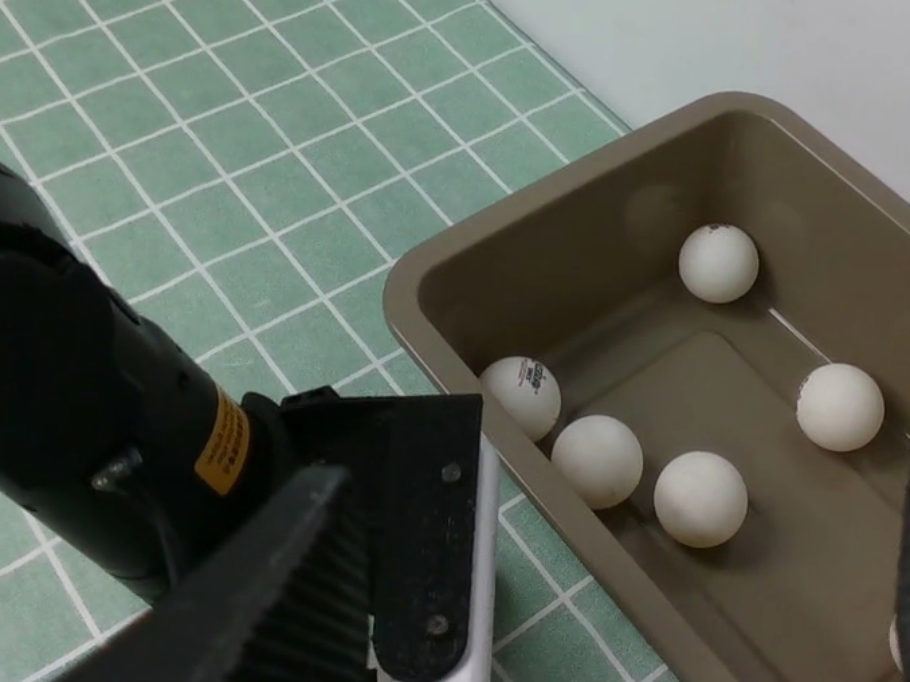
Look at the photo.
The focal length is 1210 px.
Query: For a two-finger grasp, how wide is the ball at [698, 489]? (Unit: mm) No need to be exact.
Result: Probably around 41 mm.
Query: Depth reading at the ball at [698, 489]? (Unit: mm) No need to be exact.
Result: Approximately 530 mm.
